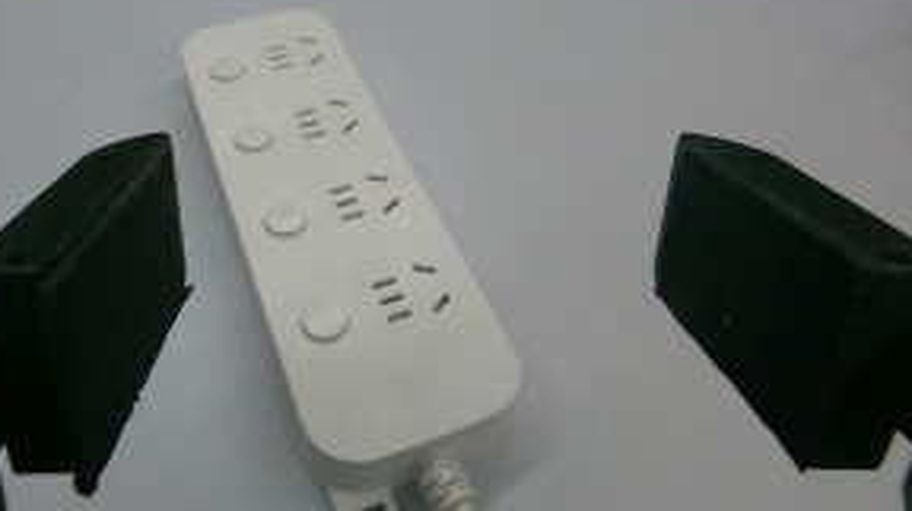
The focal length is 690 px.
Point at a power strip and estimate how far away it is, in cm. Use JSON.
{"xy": [395, 353], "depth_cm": 20.4}
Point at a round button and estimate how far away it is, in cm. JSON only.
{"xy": [325, 322], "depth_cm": 20.9}
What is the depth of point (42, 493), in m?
0.205
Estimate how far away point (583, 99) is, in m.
0.322
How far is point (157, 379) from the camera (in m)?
0.230
